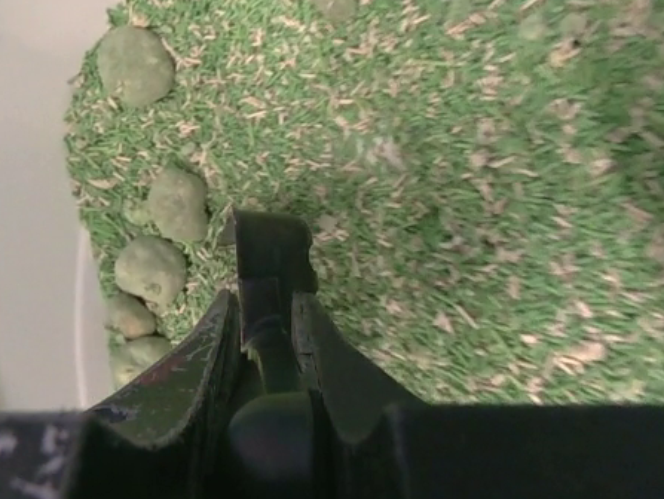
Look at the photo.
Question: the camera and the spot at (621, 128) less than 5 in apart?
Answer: No

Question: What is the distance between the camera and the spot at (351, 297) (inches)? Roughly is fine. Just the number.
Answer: 9

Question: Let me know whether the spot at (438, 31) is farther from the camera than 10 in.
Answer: No

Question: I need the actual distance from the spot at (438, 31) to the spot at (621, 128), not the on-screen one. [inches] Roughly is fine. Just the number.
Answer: 3

